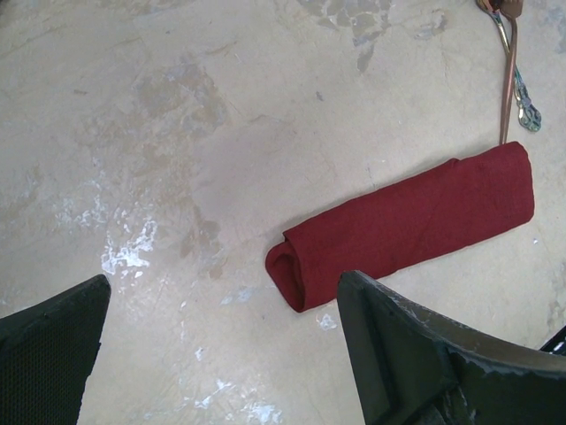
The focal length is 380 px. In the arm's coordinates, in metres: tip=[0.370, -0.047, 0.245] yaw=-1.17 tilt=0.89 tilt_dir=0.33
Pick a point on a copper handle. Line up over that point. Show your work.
Copper handle: pixel (507, 97)
Going straight down, the gripper lands at: (219, 254)
Gap right in the picture ≈ 0.316 m
Gap up in the picture ≈ 0.174 m
Picture right, in the arm's axes = (cos(yaw), sin(yaw)) = (cos(-1.17), sin(-1.17)) = (0.390, -0.921)
Picture up, in the arm's axes = (-sin(yaw), cos(yaw)) = (0.921, 0.390)
Move = gap right · picture right + gap up · picture up = 0.316 · (0.390, -0.921) + 0.174 · (0.921, 0.390) = (0.283, -0.223) m
New position = tip + move = (0.370, -0.047) + (0.283, -0.223) = (0.653, -0.270) m
Distance to move = √(0.283² + (-0.223)²) = 0.360 m
Already lined up (within 0.02 m)? 0.360 ≥ 0.02, so no
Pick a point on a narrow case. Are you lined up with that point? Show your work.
Narrow case: pixel (408, 225)
Going straight down, the gripper lands at: (219, 254)
Gap right in the picture ≈ 0.184 m
Gap up in the picture ≈ 0.031 m
Picture right, in the arm's axes = (cos(yaw), sin(yaw)) = (cos(-1.17), sin(-1.17)) = (0.390, -0.921)
Picture up, in the arm's axes = (-sin(yaw), cos(yaw)) = (0.921, 0.390)
Move = gap right · picture right + gap up · picture up = 0.184 · (0.390, -0.921) + 0.031 · (0.921, 0.390) = (0.100, -0.157) m
New position = tip + move = (0.370, -0.047) + (0.100, -0.157) = (0.470, -0.204) m
Distance to move = √(0.100² + (-0.157)²) = 0.186 m
Lined up (within 0.02 m)? 0.186 ≥ 0.02, so no
